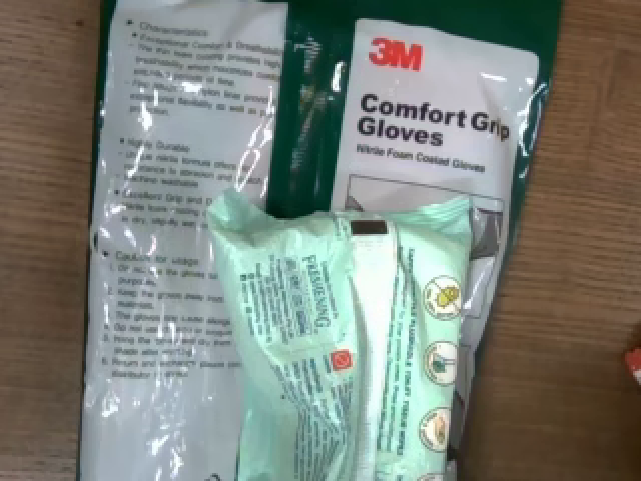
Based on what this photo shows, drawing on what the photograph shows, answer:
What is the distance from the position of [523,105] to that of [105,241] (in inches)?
5.32

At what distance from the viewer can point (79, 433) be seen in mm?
201

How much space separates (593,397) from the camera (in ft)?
0.747

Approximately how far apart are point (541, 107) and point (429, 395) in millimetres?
106

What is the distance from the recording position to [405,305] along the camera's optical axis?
18.4 centimetres

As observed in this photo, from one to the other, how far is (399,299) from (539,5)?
0.106m

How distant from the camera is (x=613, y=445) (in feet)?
0.753

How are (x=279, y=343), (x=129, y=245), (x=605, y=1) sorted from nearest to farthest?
(x=279, y=343) → (x=129, y=245) → (x=605, y=1)

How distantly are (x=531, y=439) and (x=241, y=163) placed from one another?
14.1cm

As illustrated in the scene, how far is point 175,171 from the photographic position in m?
0.196

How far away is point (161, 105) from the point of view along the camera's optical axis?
19.5 centimetres

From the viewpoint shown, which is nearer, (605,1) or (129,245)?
(129,245)

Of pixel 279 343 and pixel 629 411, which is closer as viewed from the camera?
pixel 279 343

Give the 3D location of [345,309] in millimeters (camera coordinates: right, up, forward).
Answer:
(7, -19, 179)

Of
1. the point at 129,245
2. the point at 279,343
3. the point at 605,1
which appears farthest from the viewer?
the point at 605,1

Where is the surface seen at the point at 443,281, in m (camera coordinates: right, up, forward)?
(0.036, -0.012, 0.188)

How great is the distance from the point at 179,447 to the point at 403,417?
7.1 centimetres

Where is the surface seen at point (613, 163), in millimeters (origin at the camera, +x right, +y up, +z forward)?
(102, 27, 221)

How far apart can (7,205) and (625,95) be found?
0.208 meters

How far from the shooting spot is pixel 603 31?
218mm

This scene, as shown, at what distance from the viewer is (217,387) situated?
0.657 ft

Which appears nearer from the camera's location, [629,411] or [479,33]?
[479,33]

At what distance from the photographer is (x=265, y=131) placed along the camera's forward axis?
19.9cm
